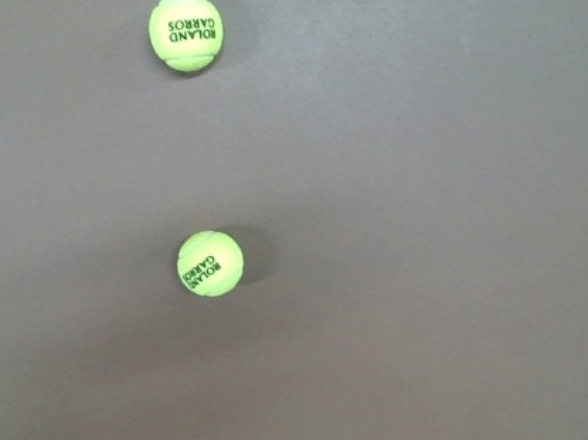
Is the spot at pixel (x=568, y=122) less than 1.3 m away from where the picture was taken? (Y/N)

Y

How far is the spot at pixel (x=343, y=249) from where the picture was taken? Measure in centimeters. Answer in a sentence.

The spot at pixel (x=343, y=249) sits 60.1 cm from the camera.

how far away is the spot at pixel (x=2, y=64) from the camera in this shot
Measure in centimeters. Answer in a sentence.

The spot at pixel (x=2, y=64) is at a depth of 54.3 cm.

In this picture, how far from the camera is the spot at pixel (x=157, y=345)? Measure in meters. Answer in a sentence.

In camera coordinates, the spot at pixel (x=157, y=345) has a depth of 0.607 m.

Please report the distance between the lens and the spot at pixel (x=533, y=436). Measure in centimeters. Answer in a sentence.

In this image, the depth of the spot at pixel (x=533, y=436) is roughly 65.8 cm.

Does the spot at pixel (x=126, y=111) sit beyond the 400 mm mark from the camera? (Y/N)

Y

